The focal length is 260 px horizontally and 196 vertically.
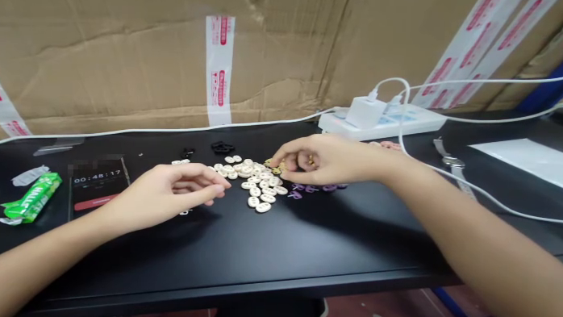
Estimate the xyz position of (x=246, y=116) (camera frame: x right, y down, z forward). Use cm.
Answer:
(-7.5, -10.9, 52.1)

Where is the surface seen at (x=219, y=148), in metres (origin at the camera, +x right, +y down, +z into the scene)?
(-0.104, -0.021, 0.412)

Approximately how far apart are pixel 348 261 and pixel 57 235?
284 millimetres

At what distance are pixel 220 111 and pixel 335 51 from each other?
234 millimetres

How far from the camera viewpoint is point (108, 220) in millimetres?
180

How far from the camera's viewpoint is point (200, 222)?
26.3 centimetres

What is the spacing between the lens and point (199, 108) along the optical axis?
0.481 m

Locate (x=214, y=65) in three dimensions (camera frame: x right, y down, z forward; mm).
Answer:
(-119, -212, 449)

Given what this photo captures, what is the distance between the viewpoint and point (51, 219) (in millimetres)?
241

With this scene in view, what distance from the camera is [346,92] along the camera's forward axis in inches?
21.58

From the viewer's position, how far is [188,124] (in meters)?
0.470

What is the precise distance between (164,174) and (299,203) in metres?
0.174

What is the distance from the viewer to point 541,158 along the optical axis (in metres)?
0.499

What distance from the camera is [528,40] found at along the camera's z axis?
589 millimetres

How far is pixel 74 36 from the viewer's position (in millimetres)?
349

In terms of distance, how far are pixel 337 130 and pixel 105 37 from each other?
0.428m
